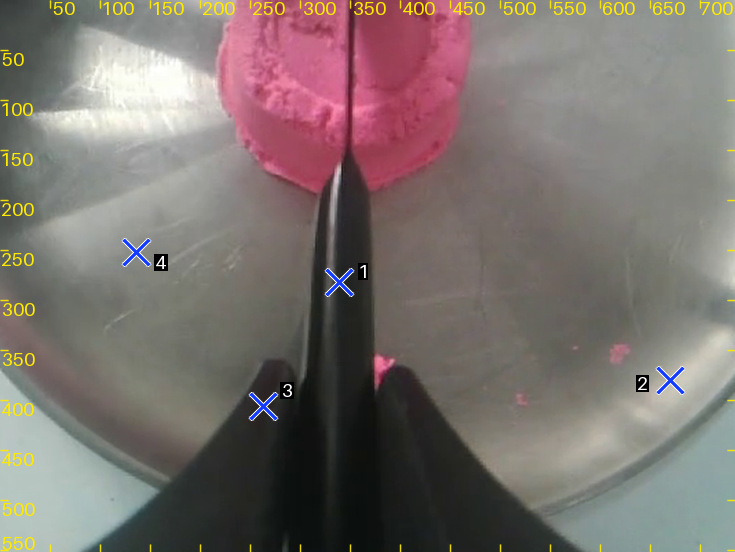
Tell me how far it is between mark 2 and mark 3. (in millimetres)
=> That's roughly 141 millimetres.
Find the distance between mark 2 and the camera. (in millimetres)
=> Somewhere near 199 millimetres.
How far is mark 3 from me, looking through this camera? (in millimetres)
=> Mark 3 sits about 102 millimetres away.
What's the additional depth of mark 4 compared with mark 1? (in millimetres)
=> Approximately 68 millimetres.
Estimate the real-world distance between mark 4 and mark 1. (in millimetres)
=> About 91 millimetres.
